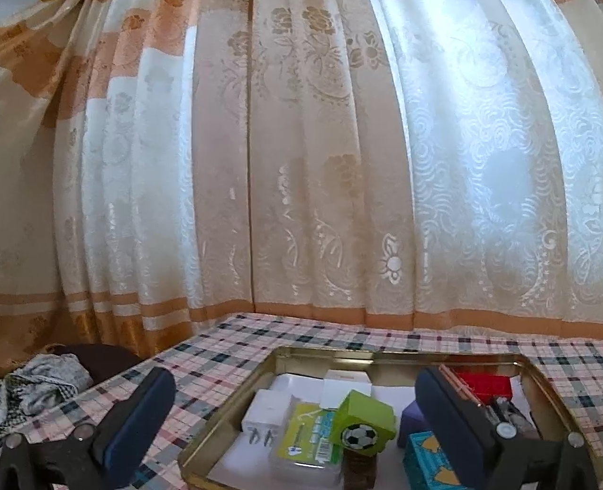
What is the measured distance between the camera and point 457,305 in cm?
43.2

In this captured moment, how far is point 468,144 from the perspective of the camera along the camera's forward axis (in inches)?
16.03

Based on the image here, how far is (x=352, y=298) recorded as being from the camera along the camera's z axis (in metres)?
0.49

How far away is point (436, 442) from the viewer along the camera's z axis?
15.3 centimetres

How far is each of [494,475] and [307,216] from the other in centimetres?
47.8

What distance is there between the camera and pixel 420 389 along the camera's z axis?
3.66 inches

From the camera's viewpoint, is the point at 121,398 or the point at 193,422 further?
the point at 121,398

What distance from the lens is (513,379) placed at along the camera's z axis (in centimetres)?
23.0

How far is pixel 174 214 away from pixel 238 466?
1.864ft

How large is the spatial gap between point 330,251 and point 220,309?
27.1 centimetres

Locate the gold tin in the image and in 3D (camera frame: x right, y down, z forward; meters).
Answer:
(232, 479), at (-0.051, 0.168, 0.155)

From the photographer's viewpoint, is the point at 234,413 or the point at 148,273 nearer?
the point at 234,413

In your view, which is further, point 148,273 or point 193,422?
point 148,273

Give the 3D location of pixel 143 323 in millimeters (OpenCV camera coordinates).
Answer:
(-389, 181, 617)

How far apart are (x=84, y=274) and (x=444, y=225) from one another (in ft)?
3.40

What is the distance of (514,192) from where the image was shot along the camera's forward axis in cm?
36.1

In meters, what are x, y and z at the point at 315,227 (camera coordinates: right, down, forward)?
(0.024, -0.030, 0.499)

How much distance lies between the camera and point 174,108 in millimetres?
617
